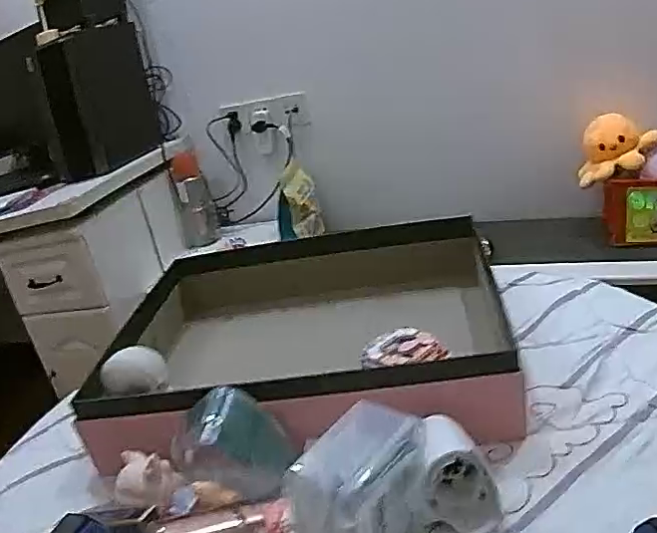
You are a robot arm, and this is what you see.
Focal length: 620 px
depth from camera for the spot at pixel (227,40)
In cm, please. 155.9
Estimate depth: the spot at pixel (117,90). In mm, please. 1477
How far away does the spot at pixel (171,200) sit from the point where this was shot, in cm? 161.1
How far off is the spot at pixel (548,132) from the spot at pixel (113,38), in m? 1.116
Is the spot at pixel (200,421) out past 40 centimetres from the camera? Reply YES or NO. NO
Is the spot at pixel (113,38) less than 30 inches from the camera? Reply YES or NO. NO
